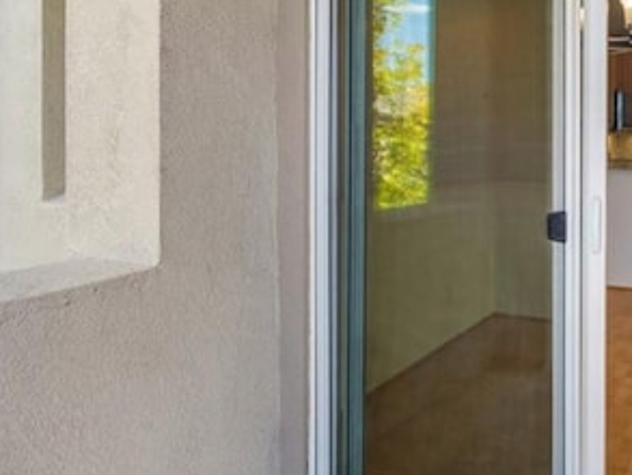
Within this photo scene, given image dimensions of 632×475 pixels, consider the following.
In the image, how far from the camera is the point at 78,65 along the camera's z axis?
2003 millimetres

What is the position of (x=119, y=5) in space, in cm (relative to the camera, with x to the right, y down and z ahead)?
(-51, -62, 191)

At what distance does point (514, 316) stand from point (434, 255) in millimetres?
314

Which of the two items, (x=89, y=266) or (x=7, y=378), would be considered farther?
(x=89, y=266)

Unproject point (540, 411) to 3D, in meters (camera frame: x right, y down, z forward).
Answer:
(0.67, 0.51, 2.10)

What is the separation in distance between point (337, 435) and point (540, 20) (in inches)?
58.2

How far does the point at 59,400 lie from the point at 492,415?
48.1 inches

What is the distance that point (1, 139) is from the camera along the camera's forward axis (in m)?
3.15

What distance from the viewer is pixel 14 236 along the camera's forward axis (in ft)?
10.4

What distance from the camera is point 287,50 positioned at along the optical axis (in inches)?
89.8

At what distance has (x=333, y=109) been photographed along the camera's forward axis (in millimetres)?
2281

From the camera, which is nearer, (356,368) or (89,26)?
(89,26)

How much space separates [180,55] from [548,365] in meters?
1.36

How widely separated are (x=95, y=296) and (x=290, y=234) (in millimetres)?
734

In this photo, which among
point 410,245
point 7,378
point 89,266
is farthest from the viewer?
point 410,245

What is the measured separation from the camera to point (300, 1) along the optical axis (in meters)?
2.24

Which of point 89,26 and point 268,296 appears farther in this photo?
point 268,296

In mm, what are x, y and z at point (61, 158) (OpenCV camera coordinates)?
(-1046, -344, 3117)

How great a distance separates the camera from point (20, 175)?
123 inches

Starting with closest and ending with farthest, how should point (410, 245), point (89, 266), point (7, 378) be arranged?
point (7, 378) → point (89, 266) → point (410, 245)

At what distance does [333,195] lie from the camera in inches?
91.3

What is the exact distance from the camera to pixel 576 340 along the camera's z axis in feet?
6.52

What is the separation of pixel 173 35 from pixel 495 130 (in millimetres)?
953
